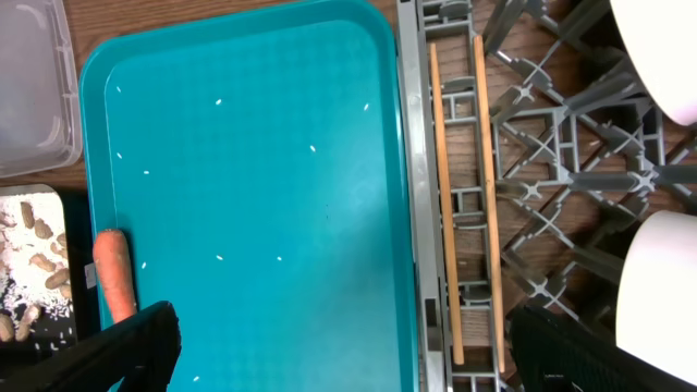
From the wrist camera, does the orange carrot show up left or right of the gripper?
left
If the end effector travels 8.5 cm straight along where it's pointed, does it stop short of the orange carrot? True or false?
true
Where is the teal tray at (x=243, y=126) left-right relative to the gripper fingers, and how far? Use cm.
left by 9.3
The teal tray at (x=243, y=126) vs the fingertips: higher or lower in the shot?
higher
